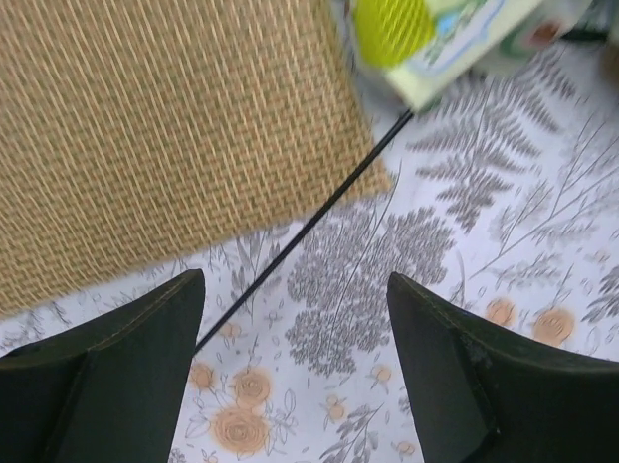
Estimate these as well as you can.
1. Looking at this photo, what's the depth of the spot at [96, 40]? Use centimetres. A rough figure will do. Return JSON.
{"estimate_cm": 22}
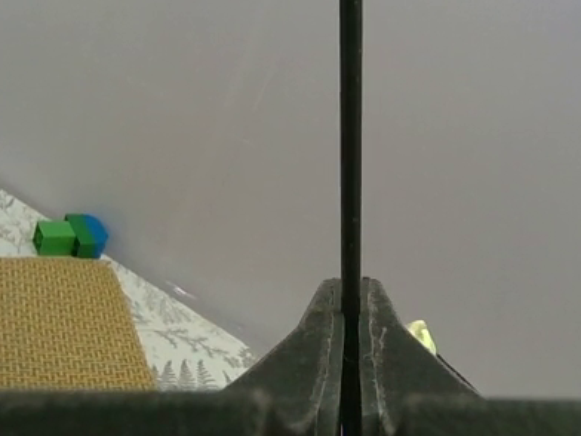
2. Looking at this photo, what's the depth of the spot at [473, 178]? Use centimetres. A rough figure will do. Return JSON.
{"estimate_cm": 62}
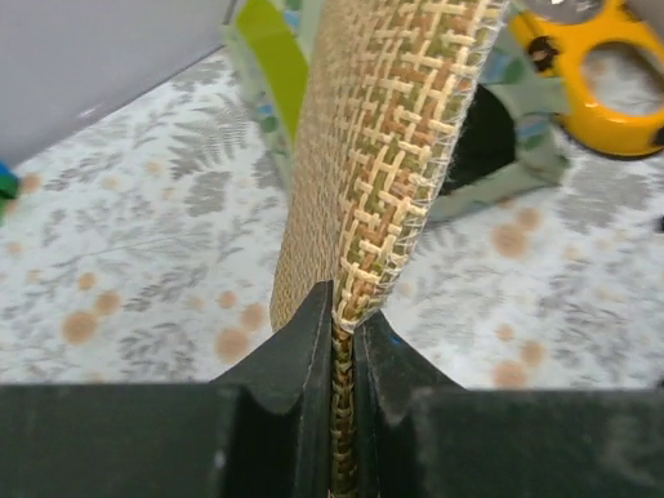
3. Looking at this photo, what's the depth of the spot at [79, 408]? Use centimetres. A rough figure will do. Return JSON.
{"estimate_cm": 3}
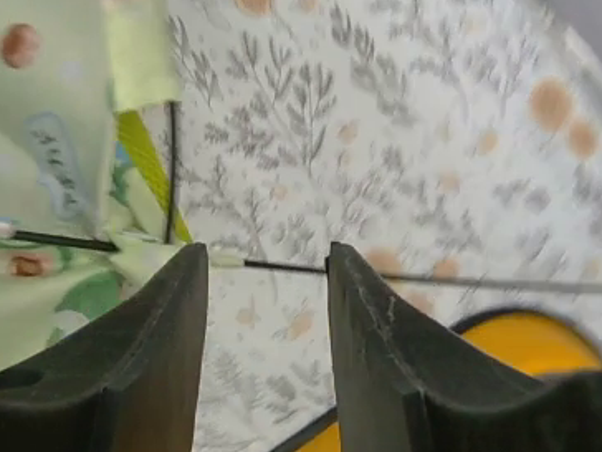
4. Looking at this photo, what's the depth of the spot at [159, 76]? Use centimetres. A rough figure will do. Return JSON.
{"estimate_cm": 26}
